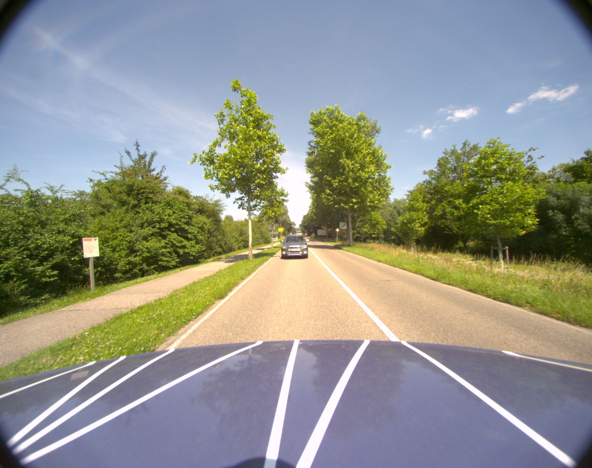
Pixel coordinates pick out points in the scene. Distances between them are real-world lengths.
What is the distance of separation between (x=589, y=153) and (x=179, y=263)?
33.9 metres

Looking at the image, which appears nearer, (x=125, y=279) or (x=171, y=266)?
(x=125, y=279)

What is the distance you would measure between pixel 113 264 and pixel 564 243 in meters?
31.6

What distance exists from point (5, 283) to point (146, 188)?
7.41 metres

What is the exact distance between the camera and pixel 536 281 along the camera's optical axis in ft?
19.8

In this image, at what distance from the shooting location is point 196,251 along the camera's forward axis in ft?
45.0

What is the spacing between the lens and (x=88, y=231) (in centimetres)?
897

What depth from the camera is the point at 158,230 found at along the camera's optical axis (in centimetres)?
1144

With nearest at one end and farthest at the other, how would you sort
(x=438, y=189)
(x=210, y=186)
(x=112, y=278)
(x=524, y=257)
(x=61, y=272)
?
(x=61, y=272)
(x=112, y=278)
(x=210, y=186)
(x=524, y=257)
(x=438, y=189)

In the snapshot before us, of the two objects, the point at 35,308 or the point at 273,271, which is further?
the point at 273,271

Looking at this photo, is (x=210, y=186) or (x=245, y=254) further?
(x=245, y=254)

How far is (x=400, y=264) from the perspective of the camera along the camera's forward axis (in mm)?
9883

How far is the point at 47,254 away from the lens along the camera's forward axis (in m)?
6.07

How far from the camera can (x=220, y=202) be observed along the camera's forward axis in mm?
18564

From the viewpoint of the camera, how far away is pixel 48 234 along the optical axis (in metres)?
6.43

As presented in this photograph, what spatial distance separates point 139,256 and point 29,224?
375 cm

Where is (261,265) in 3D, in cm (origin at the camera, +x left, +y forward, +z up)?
(199, 1158, -161)

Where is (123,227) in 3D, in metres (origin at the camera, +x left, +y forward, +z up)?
(7.95, 9.53, 0.40)

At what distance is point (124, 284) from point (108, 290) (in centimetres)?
78

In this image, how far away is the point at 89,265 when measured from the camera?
6.48 meters

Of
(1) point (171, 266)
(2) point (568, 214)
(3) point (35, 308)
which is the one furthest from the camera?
(2) point (568, 214)

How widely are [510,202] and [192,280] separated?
15.7 m

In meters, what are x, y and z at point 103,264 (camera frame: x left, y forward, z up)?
(7.49, 8.04, -1.10)
